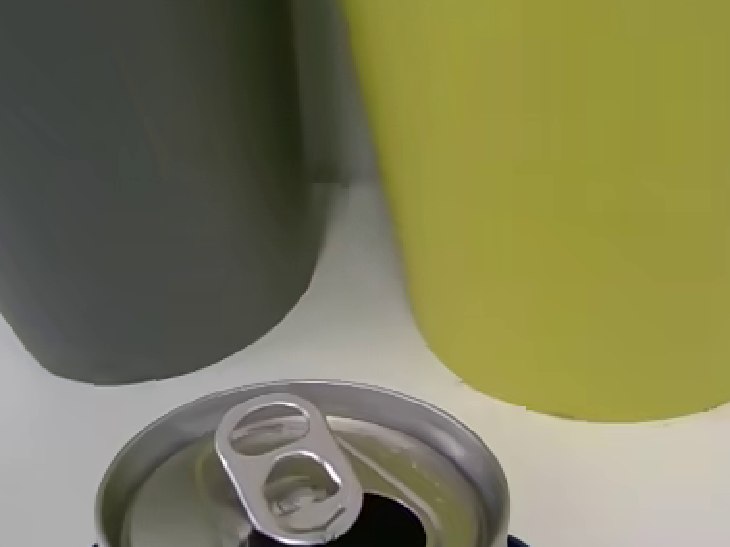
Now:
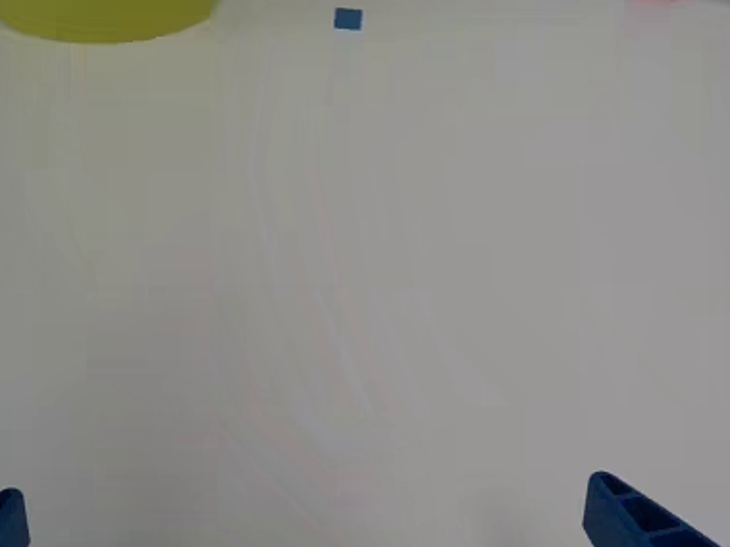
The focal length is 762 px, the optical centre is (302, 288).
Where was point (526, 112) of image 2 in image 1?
out of view
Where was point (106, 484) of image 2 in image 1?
out of view
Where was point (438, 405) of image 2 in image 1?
out of view
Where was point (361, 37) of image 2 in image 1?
out of view
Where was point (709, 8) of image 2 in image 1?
out of view
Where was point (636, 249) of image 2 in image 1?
out of view
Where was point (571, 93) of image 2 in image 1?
out of view
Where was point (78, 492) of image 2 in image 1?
out of view
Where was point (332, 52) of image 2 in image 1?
out of view
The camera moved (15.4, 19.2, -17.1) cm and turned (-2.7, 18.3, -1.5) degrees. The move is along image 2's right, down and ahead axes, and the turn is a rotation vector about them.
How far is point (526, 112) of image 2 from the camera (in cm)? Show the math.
Match in image 1: out of view, so can't triangulate
Estimated depth ≈ 43.2 cm
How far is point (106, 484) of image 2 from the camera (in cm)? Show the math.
Match in image 1: out of view, so can't triangulate
Estimated depth ≈ 22.5 cm
